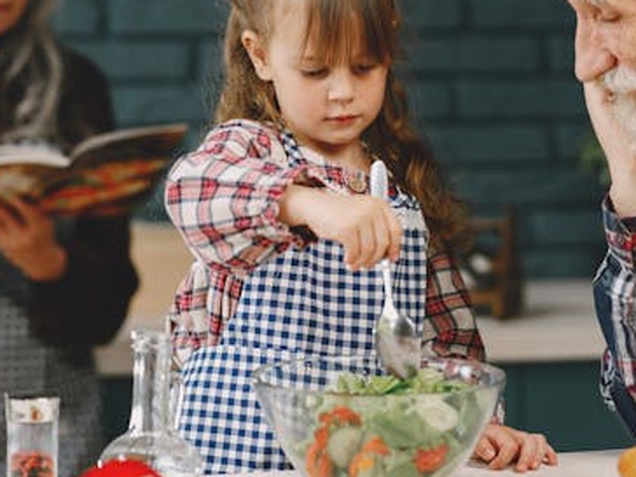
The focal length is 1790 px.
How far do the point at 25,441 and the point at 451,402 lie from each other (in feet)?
1.35

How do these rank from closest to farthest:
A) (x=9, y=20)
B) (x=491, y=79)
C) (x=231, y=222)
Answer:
(x=231, y=222) → (x=9, y=20) → (x=491, y=79)

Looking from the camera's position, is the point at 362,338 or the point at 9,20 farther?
the point at 9,20

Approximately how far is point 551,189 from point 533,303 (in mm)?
364

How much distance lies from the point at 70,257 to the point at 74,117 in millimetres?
319

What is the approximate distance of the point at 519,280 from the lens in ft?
11.3

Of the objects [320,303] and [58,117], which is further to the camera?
[58,117]

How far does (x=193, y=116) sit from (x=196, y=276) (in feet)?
5.09

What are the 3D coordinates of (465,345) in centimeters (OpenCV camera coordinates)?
(18, 13, 221)

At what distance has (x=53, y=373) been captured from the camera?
10.5ft

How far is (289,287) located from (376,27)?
0.33 m

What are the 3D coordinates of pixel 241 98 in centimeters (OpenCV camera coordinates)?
(-10, -18, 228)

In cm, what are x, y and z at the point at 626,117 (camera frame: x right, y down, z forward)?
(35, -14, 203)

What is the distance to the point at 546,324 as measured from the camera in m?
3.40

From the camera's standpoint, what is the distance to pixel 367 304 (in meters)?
2.19

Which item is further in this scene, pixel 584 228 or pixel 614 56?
pixel 584 228

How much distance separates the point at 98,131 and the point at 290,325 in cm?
130

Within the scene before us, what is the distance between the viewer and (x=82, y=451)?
10.4 feet

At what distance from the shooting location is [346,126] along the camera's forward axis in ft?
7.03

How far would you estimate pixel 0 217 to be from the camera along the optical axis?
3.06 metres

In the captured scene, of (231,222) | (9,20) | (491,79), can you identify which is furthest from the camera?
(491,79)

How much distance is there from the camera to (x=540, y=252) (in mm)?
3927

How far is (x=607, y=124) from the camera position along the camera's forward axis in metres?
2.05
